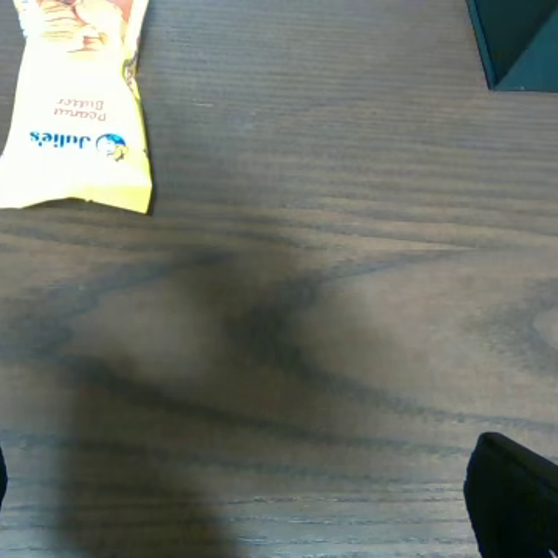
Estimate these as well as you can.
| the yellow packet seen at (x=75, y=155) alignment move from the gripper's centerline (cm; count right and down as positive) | -6.4, -2.7 |
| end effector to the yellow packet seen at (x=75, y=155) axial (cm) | 13.7 |
